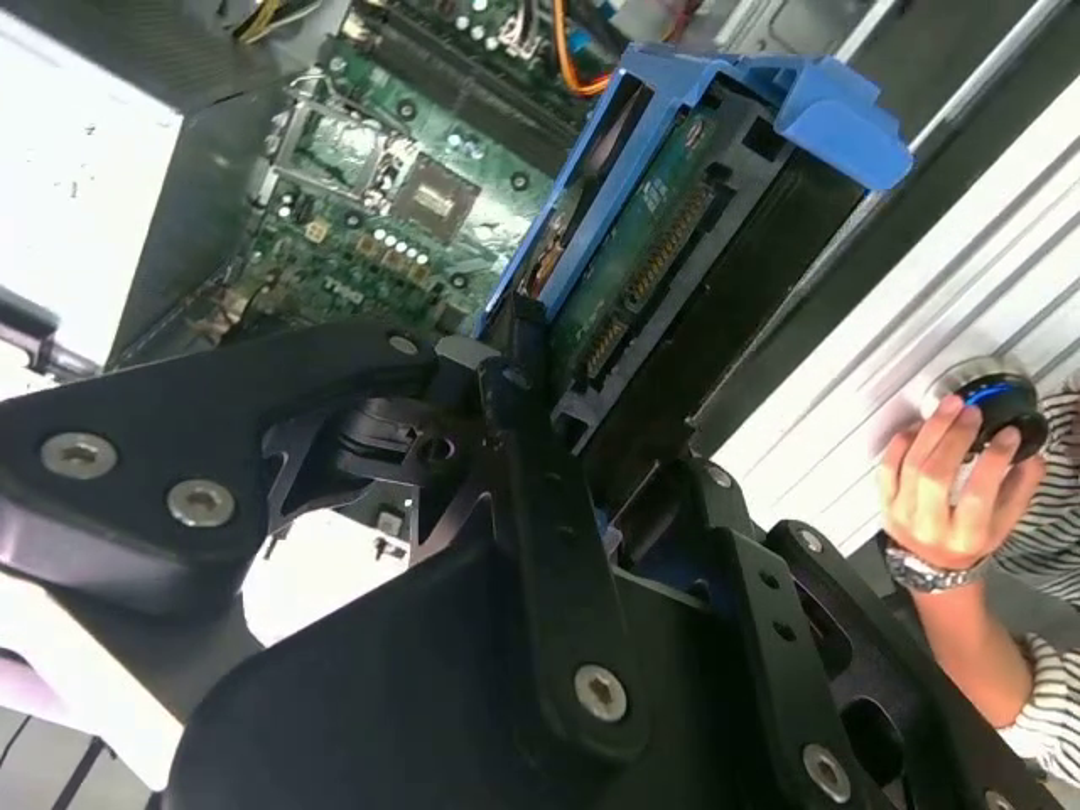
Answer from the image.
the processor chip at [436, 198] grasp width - 0.04 m
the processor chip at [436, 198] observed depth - 0.40 m
